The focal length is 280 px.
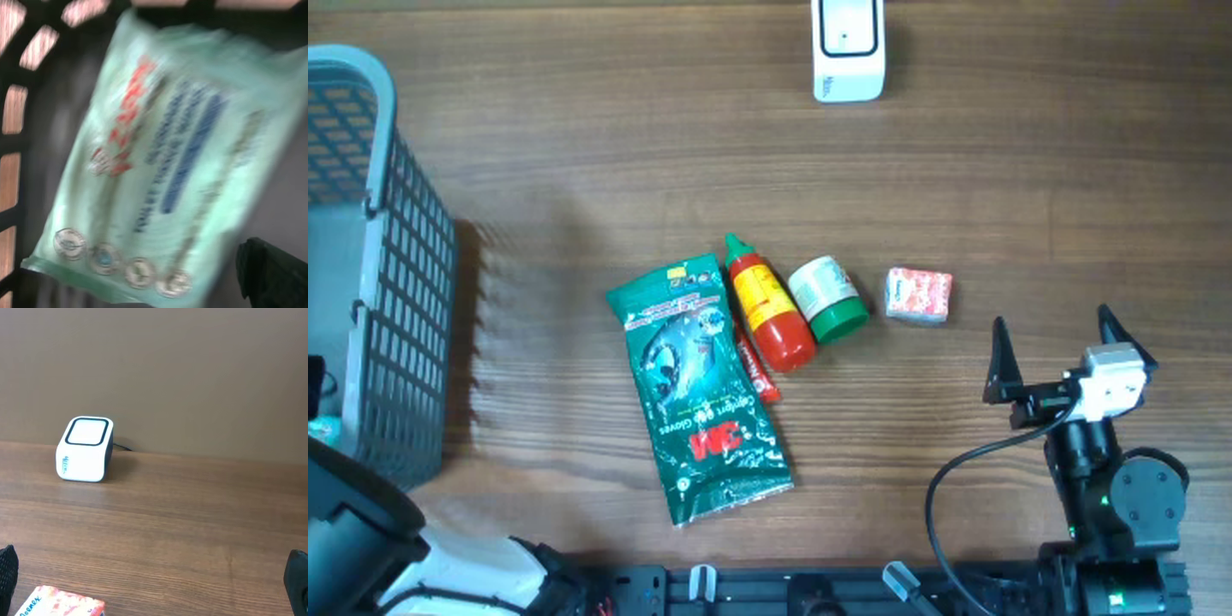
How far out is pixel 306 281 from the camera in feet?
0.24

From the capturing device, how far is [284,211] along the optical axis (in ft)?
0.46

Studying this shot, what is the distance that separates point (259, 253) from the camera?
0.09 meters

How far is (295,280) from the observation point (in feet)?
0.25

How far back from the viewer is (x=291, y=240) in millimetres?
142

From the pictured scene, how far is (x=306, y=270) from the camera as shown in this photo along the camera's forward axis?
7.6 centimetres

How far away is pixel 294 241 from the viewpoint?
0.14 m

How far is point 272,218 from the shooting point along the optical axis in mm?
141

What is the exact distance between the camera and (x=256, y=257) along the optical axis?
0.10 meters
